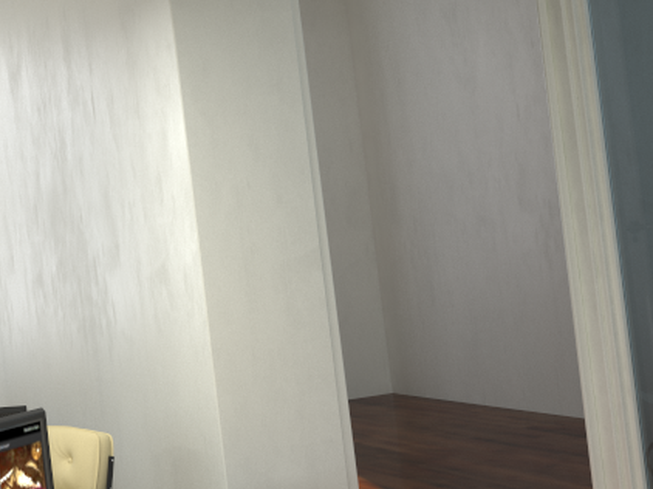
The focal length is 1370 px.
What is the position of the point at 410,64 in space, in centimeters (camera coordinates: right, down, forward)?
(73, -164, 1299)

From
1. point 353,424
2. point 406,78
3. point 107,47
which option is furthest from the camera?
point 406,78

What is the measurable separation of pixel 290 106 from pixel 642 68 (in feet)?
4.75

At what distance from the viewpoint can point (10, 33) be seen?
7800mm

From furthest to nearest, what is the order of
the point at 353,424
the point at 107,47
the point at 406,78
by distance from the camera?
the point at 406,78 > the point at 353,424 > the point at 107,47

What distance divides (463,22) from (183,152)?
692 centimetres

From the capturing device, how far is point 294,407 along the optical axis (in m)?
5.80

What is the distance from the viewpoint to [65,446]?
18.4ft

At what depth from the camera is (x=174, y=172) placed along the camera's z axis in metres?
5.78

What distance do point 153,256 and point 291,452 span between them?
1.06m

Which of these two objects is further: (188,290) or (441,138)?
(441,138)

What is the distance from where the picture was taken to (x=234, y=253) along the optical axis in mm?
5706

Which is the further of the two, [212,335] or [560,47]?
[560,47]

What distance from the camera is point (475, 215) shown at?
12.4 m

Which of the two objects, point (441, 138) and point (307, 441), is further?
point (441, 138)

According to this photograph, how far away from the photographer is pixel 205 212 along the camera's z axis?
18.5 feet

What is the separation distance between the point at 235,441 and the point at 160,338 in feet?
2.31

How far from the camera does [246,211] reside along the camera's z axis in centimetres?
574

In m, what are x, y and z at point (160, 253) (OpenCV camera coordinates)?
(-0.72, 0.04, 6.02)

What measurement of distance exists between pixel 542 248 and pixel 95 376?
5.42 meters

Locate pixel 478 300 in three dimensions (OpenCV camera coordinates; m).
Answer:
(1.26, 0.49, 12.48)

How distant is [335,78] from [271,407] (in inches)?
330

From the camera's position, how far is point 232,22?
5738mm
